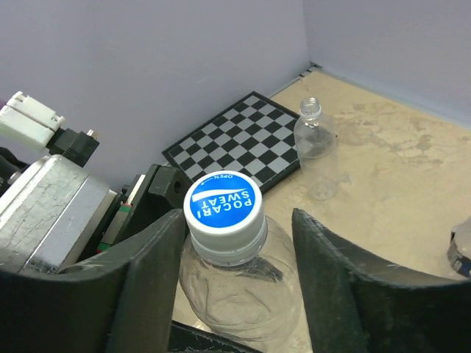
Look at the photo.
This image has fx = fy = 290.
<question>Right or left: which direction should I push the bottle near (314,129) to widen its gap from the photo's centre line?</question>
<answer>Right.</answer>
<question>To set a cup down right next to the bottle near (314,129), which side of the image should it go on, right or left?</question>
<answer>Right.</answer>
